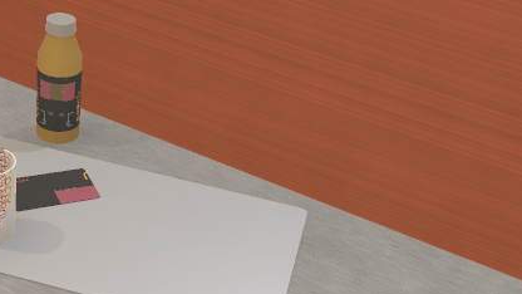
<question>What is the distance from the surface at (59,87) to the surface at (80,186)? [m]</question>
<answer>0.109</answer>
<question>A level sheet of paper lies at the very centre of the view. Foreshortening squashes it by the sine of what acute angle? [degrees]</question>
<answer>31</answer>
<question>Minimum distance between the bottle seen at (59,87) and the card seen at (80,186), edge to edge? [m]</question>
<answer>0.055</answer>
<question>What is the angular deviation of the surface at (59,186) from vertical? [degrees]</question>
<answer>90</answer>
